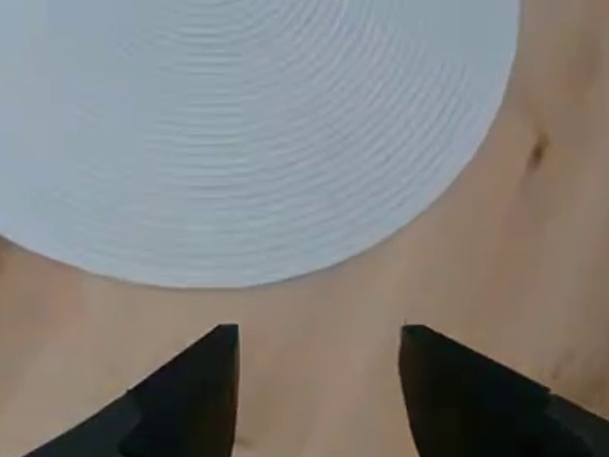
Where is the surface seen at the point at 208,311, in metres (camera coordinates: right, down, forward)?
(-0.046, 0.040, 0.261)

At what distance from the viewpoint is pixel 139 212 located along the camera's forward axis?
0.266 m

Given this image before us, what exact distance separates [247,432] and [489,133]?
0.202 m

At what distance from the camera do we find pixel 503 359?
0.937ft

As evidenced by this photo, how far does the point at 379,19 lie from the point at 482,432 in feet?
0.910

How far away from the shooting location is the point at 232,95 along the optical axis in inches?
11.37

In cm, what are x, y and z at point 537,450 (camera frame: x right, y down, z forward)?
(2.6, 2.5, 6.3)

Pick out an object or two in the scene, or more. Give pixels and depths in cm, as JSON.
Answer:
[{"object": "white plate", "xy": [167, 95], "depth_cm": 28.2}]

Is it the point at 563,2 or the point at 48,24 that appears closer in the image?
the point at 48,24

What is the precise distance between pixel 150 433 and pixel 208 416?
0.041ft

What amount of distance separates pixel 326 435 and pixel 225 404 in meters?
0.188

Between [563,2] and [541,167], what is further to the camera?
[563,2]

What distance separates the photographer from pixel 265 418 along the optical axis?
0.837ft

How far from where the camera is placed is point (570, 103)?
32.8cm

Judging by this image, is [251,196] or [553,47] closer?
[251,196]

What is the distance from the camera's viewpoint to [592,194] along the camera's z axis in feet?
1.044

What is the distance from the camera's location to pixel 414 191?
29.3 centimetres

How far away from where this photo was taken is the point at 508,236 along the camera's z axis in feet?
0.984
